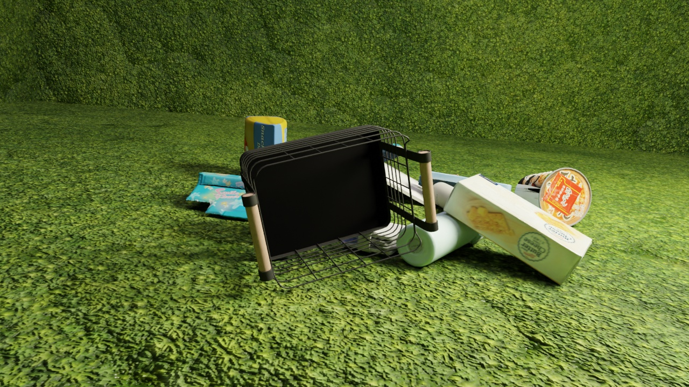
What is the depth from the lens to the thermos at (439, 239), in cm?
80.1
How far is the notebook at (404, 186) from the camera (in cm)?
120.9
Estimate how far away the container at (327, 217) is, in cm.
65.6
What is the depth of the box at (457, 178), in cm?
117.6
